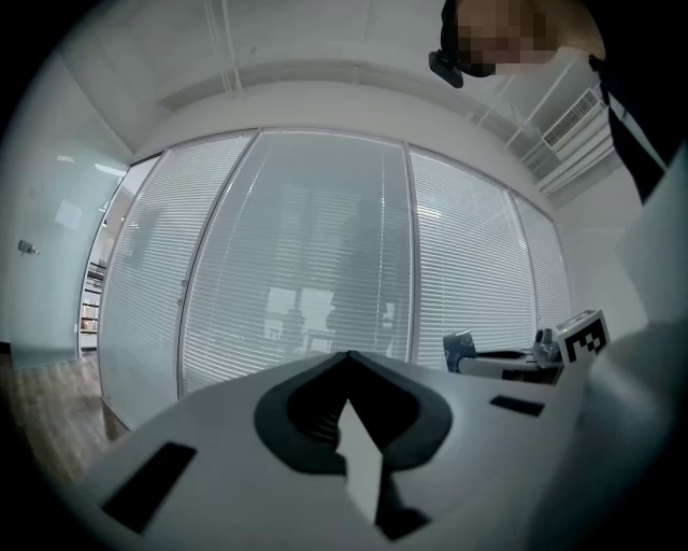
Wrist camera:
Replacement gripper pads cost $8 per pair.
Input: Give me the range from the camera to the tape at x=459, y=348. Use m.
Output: 0.199
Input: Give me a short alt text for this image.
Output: Fisheye view from a gripper over a pale tabletop in an office room with glass panels and blinds.
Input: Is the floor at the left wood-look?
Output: Yes, it is.
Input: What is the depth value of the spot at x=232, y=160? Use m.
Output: 0.735
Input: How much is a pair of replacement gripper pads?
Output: $8 per pair
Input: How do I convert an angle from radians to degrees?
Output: Multiply the radians by 180 and divide by pi.
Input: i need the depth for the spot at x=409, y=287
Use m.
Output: 0.687
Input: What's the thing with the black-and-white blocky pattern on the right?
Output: It looks like a printed fiducial marker, the kind used for visual tracking.
